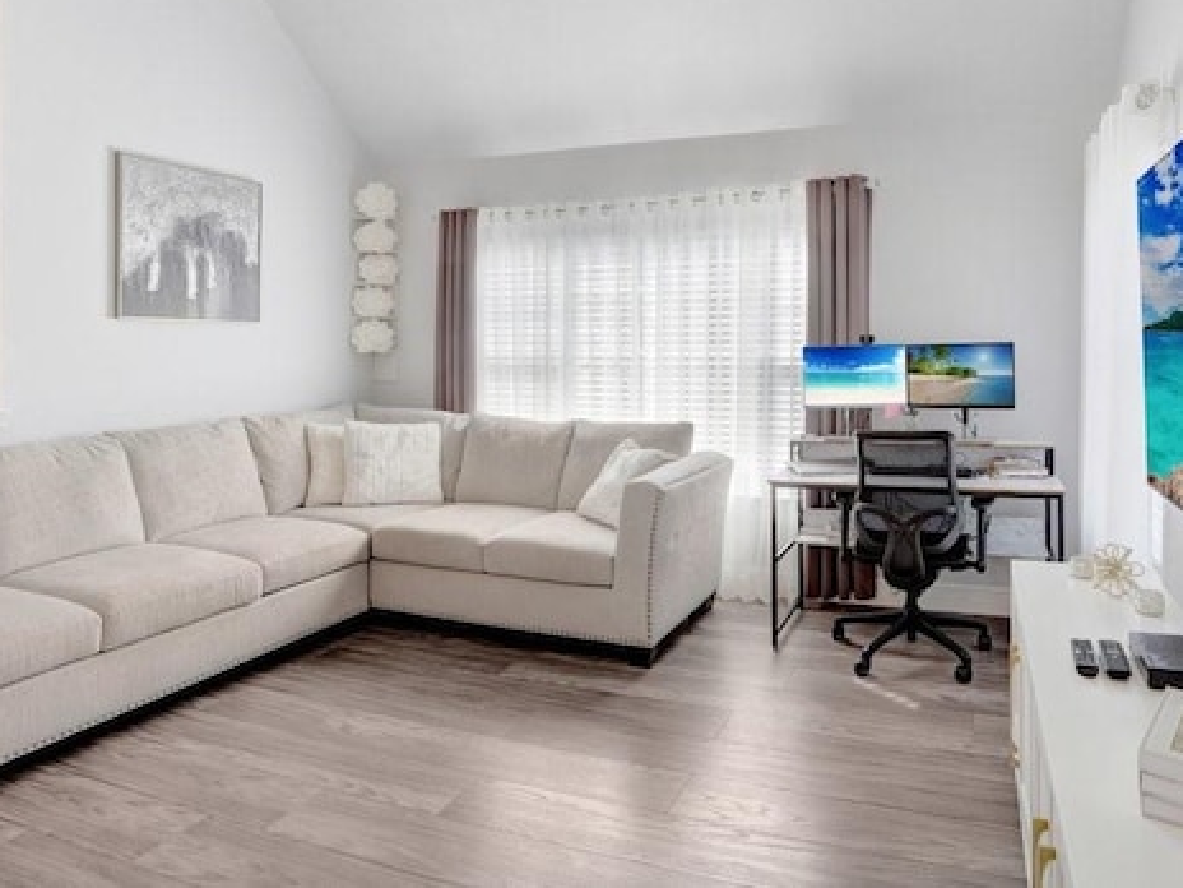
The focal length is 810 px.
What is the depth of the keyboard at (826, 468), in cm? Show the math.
Opposite edges: (788, 469), (856, 469)
Physical size ≈ 30.5 cm
Apparent size = 856 − 788 = 68 px
Distance = focal length × physical size ÷ apparent size = 810 × 30.5 ÷ 68 = 363.3 cm
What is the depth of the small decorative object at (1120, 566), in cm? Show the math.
Opposite edges: (1089, 569), (1146, 569)
Physical size ≈ 14.4 cm
Apparent size = 1146 − 1089 = 57 px
Distance = focal length × physical size ÷ apparent size = 810 × 14.4 ÷ 57 = 204.6 cm
